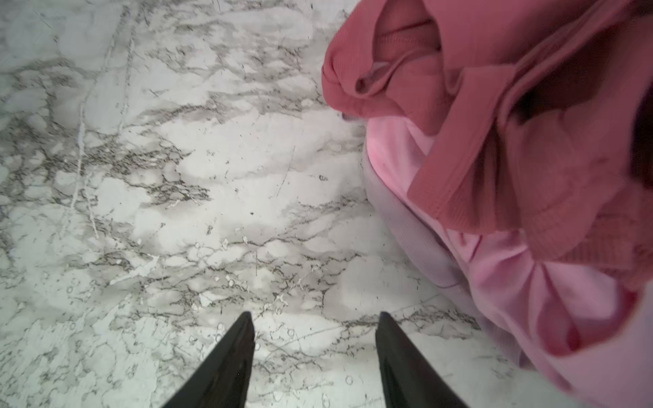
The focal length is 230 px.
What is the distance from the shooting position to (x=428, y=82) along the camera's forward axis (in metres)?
0.132

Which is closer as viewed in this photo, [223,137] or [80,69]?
[223,137]

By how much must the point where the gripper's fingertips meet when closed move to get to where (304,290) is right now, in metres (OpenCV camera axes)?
(-0.010, 0.023, 0.097)

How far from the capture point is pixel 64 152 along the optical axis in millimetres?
256

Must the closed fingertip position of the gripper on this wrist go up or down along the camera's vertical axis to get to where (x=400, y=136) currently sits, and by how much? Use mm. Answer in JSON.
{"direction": "up", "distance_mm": 90}

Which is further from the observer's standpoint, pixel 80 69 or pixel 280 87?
pixel 80 69

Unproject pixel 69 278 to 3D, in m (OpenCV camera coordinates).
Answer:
(-0.231, 0.072, 0.213)

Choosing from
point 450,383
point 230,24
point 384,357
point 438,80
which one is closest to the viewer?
point 384,357

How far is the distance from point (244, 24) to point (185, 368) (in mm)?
349

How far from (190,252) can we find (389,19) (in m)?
0.230

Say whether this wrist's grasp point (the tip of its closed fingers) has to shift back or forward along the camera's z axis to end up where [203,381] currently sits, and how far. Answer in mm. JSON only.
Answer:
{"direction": "back", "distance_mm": 33}

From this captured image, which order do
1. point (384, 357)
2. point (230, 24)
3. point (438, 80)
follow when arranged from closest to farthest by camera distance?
point (384, 357) < point (438, 80) < point (230, 24)

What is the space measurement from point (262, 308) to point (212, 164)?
0.140m

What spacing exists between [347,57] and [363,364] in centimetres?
20.9

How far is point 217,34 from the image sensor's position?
0.945 ft

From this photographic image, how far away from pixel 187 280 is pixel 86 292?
9.6 cm

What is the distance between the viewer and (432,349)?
17.0cm

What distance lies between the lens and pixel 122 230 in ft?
0.729

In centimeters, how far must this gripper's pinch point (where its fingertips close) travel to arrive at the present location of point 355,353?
10.5

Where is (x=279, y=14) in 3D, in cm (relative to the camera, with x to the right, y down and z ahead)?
(-4.8, -21.6, 28.9)

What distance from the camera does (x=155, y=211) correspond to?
225 mm

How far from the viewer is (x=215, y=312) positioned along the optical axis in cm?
19.2

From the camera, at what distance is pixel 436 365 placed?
16.6 cm

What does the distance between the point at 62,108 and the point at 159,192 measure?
0.601ft

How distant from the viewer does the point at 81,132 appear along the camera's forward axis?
262 mm

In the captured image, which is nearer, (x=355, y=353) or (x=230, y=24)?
(x=355, y=353)

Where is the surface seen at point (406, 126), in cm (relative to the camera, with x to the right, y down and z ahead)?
(6.2, -4.5, 15.9)
